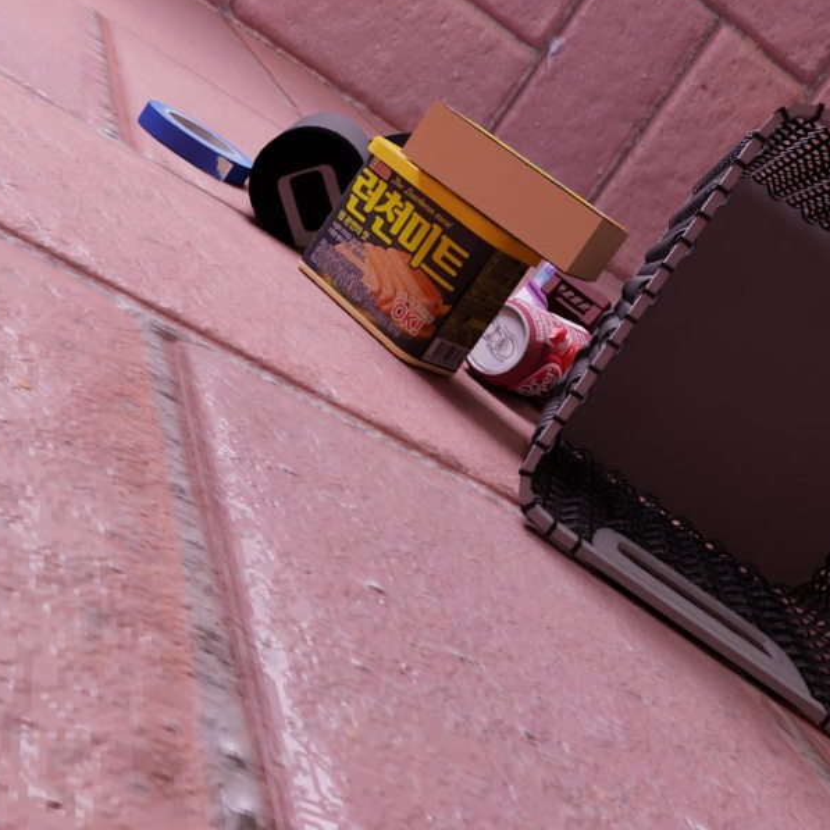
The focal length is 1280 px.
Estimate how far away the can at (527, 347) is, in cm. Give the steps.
Edge pixels: (550, 311), (496, 387)
True span across the line of sight ≈ 6.7 cm
Apparent span = sqrt((550 - 496)^2 + (387 - 311)^2) = 93 px
Depth = focal length * true span / apparent span = 1280 * 6.7 / 93 = 92.2 cm
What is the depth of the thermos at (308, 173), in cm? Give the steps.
Edge pixels: (341, 115), (264, 229)
True span across the line of sight ≈ 10.7 cm
Apparent span = sqrt((341 - 264)^2 + (229 - 115)^2) = 138 px
Depth = focal length * true span / apparent span = 1280 * 10.7 / 138 = 99.2 cm
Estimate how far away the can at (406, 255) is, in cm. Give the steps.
Edge pixels: (335, 205), (489, 325)
True span across the line of sight ≈ 12.7 cm
Apparent span = sqrt((489 - 335)^2 + (325 - 205)^2) = 195 px
Depth = focal length * true span / apparent span = 1280 * 12.7 / 195 = 83.4 cm
